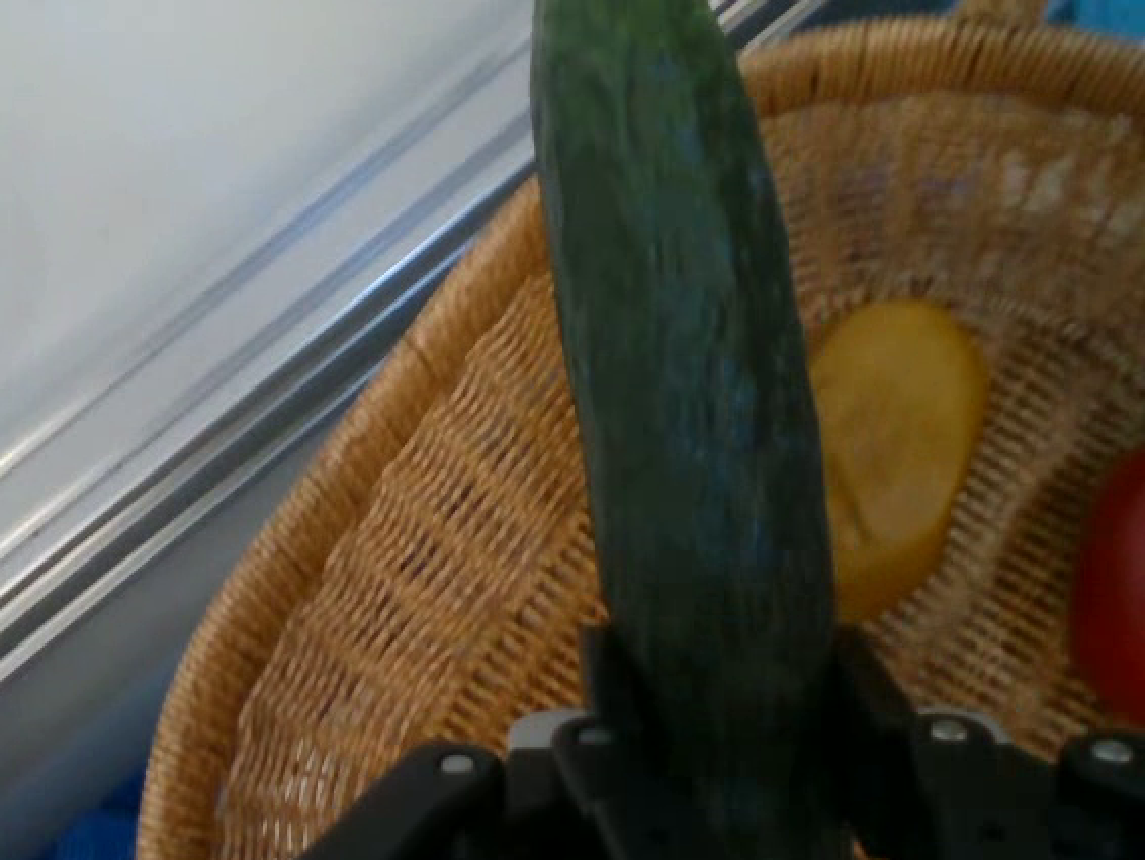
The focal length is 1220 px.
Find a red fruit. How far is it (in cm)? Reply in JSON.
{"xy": [1115, 606], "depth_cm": 28.0}
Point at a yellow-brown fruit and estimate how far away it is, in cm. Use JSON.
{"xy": [903, 444], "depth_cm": 31.1}
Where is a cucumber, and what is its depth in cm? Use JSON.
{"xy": [692, 405], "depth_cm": 14.9}
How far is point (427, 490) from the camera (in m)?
0.37
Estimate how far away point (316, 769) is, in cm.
35.9
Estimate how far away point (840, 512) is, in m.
0.31
